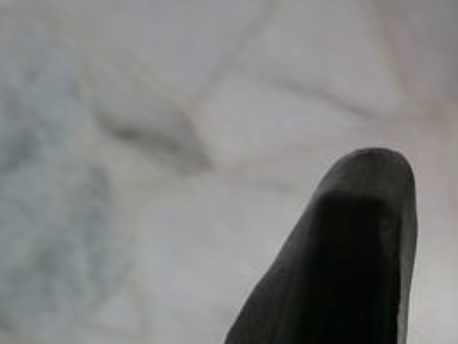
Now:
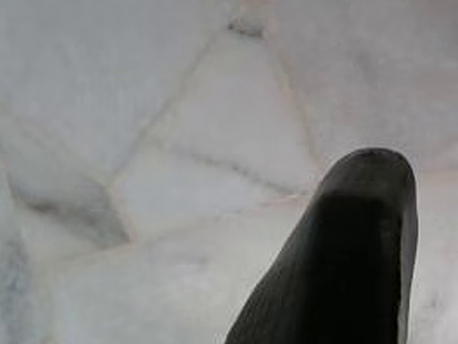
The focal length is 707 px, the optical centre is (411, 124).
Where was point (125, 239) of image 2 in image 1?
[207, 166]
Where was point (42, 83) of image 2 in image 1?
[128, 9]
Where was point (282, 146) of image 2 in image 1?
[366, 69]
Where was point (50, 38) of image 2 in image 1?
out of view
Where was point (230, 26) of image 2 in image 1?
out of view
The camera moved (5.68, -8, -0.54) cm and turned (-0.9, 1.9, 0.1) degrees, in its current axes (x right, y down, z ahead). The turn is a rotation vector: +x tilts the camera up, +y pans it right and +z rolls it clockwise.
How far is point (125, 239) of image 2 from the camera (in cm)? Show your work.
In image 1: (207, 166)
Lens distortion: small
Corrected for the turn = (207, 166) rotated by (0.9, -1.9, -0.1) degrees = (182, 156)
Shift in y = 156 - 239 = -83 px
Pixels from centre = 156 - 124 = 32 px
Depth = (focal length * move down - pixels from centre * move ahead) / shift = (707 * (-8) - 32 * (-0.54)) / (-83) = (-5656 - (-17.28)) / (-83) = -5638.72 / (-83) = 67.9 cm
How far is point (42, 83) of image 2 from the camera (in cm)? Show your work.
In image 1: (128, 9)
Lens distortion: small
Corrected for the turn = (128, 9) rotated by (0.9, -1.9, -0.1) degrees = (99, -4)
Shift in y = -4 - 83 = -87 px
Pixels from centre = -4 - 124 = -128 px
Depth = (focal length * move down - pixels from centre * move ahead) / shift = (707 * (-8) - (-128) * (-0.54)) / (-87) = (-5656 - 69.12) / (-87) = -5725.12 / (-87) = 65.8 cm
